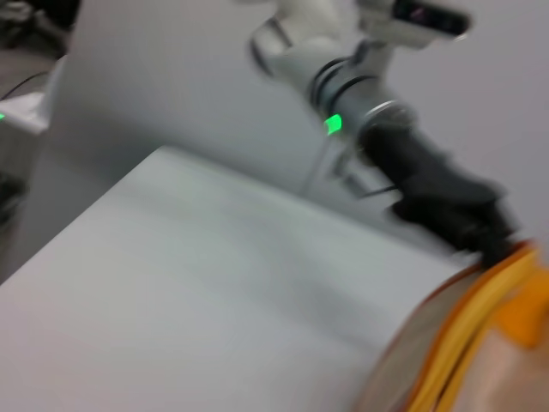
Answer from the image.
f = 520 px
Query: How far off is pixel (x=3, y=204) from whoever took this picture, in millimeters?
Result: ~1724 mm
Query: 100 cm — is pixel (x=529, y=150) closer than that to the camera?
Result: yes
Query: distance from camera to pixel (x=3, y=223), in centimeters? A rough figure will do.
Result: ~167 cm
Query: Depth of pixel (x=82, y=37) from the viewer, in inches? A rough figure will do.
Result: ~28 in
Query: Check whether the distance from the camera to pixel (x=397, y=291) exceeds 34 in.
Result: no
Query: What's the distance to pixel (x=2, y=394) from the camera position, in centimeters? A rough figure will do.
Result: ~29 cm
